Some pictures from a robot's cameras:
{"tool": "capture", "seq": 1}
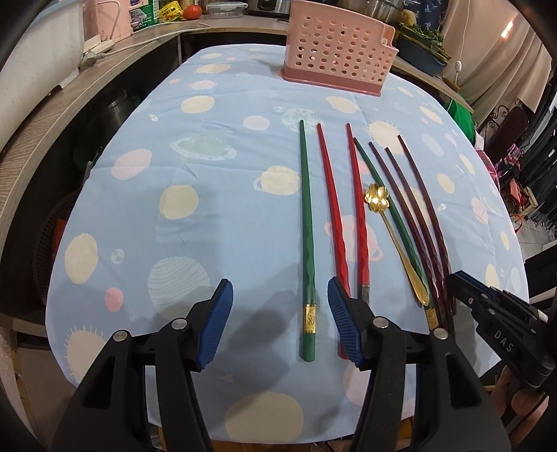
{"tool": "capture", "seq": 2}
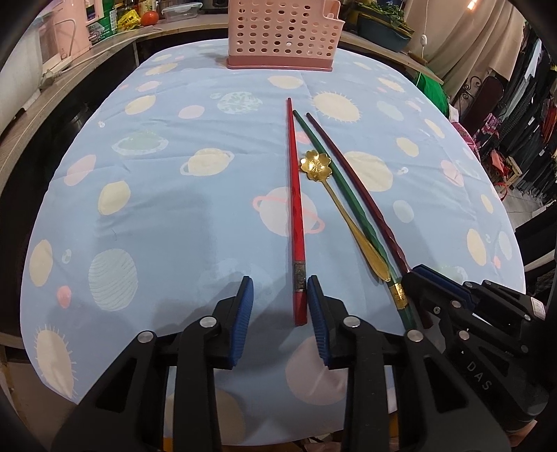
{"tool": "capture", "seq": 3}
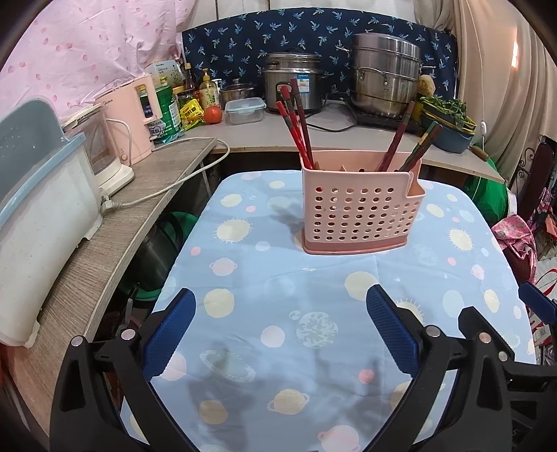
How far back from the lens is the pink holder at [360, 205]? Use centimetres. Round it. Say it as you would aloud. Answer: twenty-seven centimetres
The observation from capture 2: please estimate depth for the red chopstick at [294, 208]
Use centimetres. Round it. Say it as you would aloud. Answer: sixteen centimetres
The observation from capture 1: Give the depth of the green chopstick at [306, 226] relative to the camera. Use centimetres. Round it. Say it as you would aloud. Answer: seventeen centimetres
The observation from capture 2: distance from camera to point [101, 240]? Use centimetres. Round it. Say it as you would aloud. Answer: twelve centimetres
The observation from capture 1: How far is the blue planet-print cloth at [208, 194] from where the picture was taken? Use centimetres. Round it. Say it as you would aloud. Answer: seventeen centimetres
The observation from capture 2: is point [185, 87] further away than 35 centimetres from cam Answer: nope
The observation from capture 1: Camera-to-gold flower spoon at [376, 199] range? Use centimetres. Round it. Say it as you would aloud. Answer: eighteen centimetres
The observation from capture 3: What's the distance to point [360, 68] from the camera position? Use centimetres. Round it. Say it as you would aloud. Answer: fifty-six centimetres
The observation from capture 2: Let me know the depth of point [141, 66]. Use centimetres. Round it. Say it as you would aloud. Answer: twenty-eight centimetres
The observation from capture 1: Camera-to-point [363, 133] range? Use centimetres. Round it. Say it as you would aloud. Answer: twenty-four centimetres
